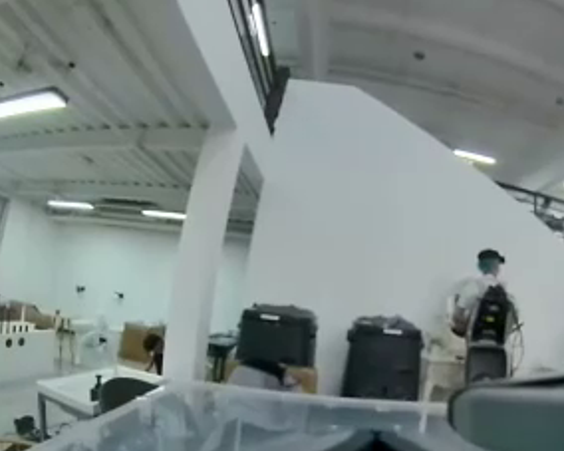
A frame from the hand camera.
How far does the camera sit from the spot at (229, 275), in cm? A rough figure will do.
559

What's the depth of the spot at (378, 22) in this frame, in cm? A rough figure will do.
511

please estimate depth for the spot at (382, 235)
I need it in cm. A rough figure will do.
293

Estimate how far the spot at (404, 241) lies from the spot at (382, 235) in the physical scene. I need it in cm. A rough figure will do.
24

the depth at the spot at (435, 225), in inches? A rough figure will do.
114

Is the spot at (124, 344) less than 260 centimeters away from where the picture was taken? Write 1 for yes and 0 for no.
0

